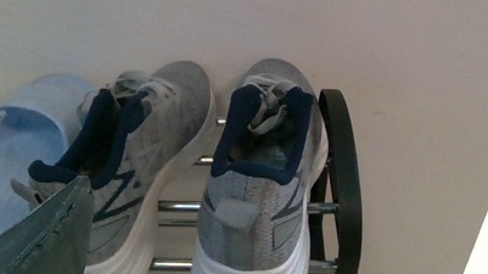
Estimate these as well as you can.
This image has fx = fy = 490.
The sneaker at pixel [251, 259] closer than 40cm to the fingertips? yes
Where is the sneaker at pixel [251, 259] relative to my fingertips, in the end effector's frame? left 1.2cm; down 19.1cm; forward 14.4cm
